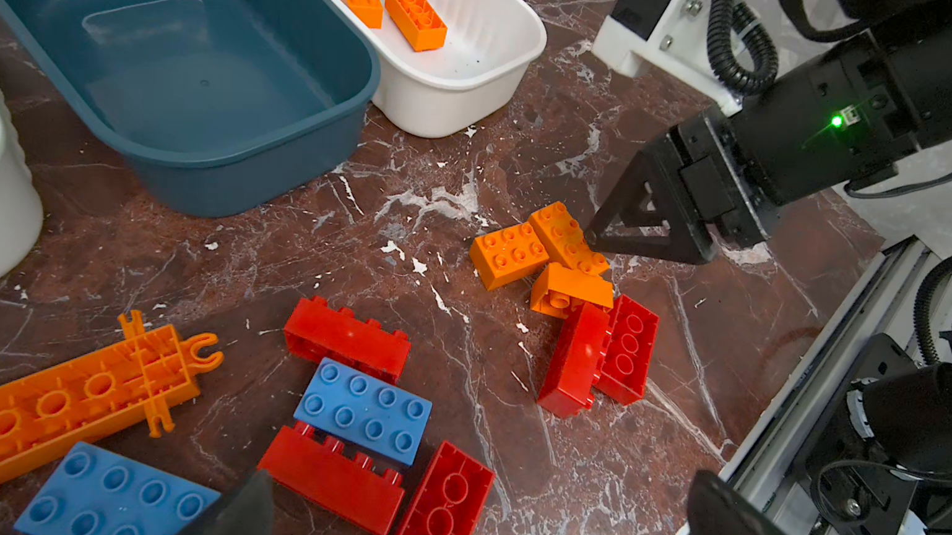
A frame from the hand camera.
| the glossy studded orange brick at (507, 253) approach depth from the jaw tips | 0.20 m. |
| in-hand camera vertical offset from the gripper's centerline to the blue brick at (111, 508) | Down by 0.07 m. |
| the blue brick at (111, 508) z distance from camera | 0.17 m. |
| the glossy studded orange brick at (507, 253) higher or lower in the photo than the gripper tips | Higher. |
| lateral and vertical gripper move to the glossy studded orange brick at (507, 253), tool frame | Right by 0.02 m, down by 0.04 m. |
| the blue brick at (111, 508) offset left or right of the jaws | Left by 0.15 m. |
